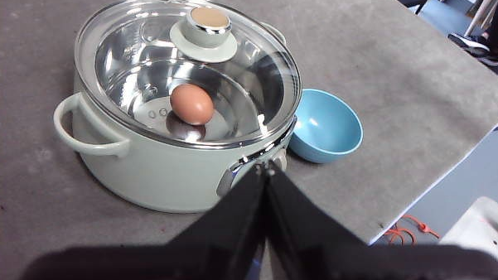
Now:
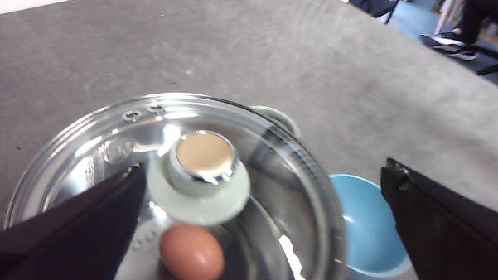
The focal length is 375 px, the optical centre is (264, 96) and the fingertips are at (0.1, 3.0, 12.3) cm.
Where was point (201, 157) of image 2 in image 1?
[207, 20]
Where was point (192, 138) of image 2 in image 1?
[203, 9]
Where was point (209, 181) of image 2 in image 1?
[208, 31]
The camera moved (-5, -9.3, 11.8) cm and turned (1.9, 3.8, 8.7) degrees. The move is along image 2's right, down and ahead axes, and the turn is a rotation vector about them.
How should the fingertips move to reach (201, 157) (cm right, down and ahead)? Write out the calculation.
Match in image 1: (207, 20)
Lens distortion: small
With the camera's turn undone = (207, 20) rotated by (-1.9, -3.8, -8.7) degrees = (172, 43)
Disparity in y = 43 - 157 = -114 px
Pixels from centre = 43 - 96 = -53 px
Depth = (focal length * move down - pixels from centre * move ahead) / disparity = (375 * (-9.3) - (-53) * 11.8) / (-114) = (-3487.5 - (-625.4)) / (-114) = -2862.1 / (-114) = 25.1 cm
Right of the camera = (x - centre x) * depth / focal length = (201 - 264) * 25.1 / 375 = -4.2 cm
Down from the camera = (y - centre y) * depth / focal length = (157 - 96) * 25.1 / 375 = 4.1 cm
From the fingertips = (right, down, depth) - fingertips = (-4.2, 4.1, 25.1) - (0.1, 3.0, 12.3) = (-4.3, 1.1, 12.8) cm
Between the fingers? no
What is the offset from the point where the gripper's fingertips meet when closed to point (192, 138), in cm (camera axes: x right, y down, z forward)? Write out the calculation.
Match in image 1: (203, 9)
Lens distortion: small
With the camera's turn undone = (203, 9) rotated by (-1.9, -3.8, -8.7) degrees = (166, 33)
Disparity in y = 33 - 138 = -105 px
Pixels from centre = 33 - 96 = -63 px
Depth = (focal length * move down - pixels from centre * move ahead) / disparity = (375 * (-9.3) - (-63) * 11.8) / (-105) = (-3487.5 - (-743.4)) / (-105) = -2744.1 / (-105) = 26.1 cm
Right of the camera = (x - centre x) * depth / focal length = (192 - 264) * 26.1 / 375 = -5.0 cm
Down from the camera = (y - centre y) * depth / focal length = (138 - 96) * 26.1 / 375 = 2.9 cm
From the fingertips = (right, down, depth) - fingertips = (-5.0, 2.9, 26.1) - (0.1, 3.0, 12.3) = (-5.1, -0.1, 13.8) cm
Between the fingers? no
